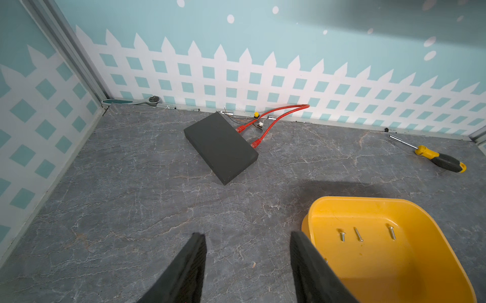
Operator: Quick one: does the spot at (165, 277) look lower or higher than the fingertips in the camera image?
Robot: lower
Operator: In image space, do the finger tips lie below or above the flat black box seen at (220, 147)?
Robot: below
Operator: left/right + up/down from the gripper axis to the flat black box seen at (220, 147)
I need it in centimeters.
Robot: left: 5.5 centimetres, then down: 8.6 centimetres
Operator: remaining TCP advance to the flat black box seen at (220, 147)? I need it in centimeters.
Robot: 28.1 centimetres
